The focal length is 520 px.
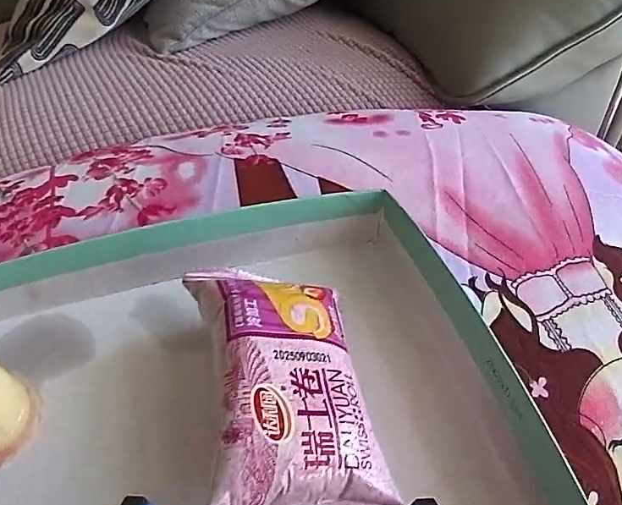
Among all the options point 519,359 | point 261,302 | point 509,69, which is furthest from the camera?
point 509,69

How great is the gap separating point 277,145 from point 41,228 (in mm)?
154

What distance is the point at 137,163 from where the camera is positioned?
0.32 m

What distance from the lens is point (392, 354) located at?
21.1cm

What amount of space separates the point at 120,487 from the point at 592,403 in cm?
19.6

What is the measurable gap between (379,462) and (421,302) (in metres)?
0.09

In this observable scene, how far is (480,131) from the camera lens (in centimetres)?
36.7

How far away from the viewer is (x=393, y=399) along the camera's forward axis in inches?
7.64

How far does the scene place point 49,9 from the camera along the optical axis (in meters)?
0.42

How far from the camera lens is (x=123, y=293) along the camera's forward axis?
237 millimetres

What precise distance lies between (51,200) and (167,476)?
0.659 ft

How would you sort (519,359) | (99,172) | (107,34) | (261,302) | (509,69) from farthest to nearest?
(107,34) → (509,69) → (99,172) → (519,359) → (261,302)

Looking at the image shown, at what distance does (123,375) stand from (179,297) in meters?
0.05

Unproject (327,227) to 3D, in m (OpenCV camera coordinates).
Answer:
(0.008, -0.012, 0.254)

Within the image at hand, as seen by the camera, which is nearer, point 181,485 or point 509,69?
point 181,485

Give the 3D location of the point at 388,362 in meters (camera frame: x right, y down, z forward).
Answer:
(0.032, 0.044, 0.208)

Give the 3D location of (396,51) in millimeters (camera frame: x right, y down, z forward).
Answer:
(84, -199, 479)

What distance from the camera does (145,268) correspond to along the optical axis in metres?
0.24

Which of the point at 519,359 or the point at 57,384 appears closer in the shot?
the point at 57,384

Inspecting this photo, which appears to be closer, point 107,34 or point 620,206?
point 620,206

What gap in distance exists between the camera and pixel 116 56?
0.44m

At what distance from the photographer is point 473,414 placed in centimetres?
18.7

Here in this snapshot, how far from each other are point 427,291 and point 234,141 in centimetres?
17.4
